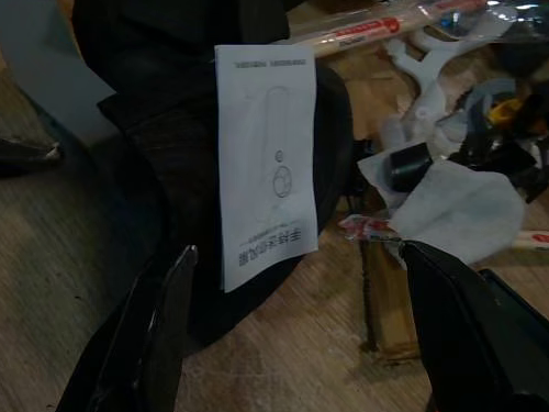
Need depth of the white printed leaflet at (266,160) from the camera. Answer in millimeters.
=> approx. 176 millimeters
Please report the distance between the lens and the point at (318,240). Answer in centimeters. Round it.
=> approx. 22 centimeters
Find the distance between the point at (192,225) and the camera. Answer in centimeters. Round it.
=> approx. 16 centimeters
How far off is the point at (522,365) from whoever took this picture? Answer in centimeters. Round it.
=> approx. 7 centimeters
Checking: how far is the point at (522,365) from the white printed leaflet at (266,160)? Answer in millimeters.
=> approx. 122 millimeters
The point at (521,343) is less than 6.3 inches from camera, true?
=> yes
